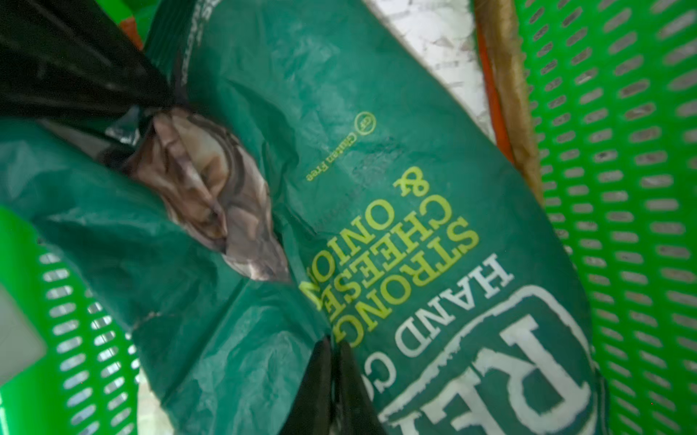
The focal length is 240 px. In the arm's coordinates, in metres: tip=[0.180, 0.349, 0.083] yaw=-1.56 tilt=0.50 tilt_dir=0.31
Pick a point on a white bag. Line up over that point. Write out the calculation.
White bag: pixel (434, 37)
Going straight down, the gripper lands at: (343, 330)
Gap right in the image ≈ 0.044 m
Gap up in the image ≈ 0.134 m
Image right, in the arm's axes = (cos(yaw), sin(yaw)) = (cos(-1.56), sin(-1.56)) = (0.011, -1.000)
Image up, in the arm's axes = (-sin(yaw), cos(yaw)) = (1.000, 0.011)
Move = gap right * image right + gap up * image up = 0.044 * (0.011, -1.000) + 0.134 * (1.000, 0.011) = (0.134, -0.043) m
Goal = tip + move = (0.180, 0.349) + (0.134, -0.043) = (0.314, 0.306) m
Length of the move = sqrt(0.134^2 + (-0.043)^2) = 0.141 m
Lined up to begin with (within 0.02 m)? 0.141 >= 0.02, so no
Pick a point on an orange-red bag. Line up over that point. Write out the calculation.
Orange-red bag: pixel (490, 94)
Going straight down, the gripper lands at: (343, 330)
Gap right in the image ≈ 0.072 m
Gap up in the image ≈ 0.107 m
Image right, in the arm's axes = (cos(yaw), sin(yaw)) = (cos(-1.56), sin(-1.56)) = (0.011, -1.000)
Image up, in the arm's axes = (-sin(yaw), cos(yaw)) = (1.000, 0.011)
Move = gap right * image right + gap up * image up = 0.072 * (0.011, -1.000) + 0.107 * (1.000, 0.011) = (0.108, -0.071) m
Goal = tip + move = (0.180, 0.349) + (0.108, -0.071) = (0.288, 0.278) m
Length of the move = sqrt(0.108^2 + (-0.071)^2) = 0.129 m
Lined up to begin with (within 0.02 m)? 0.129 >= 0.02, so no
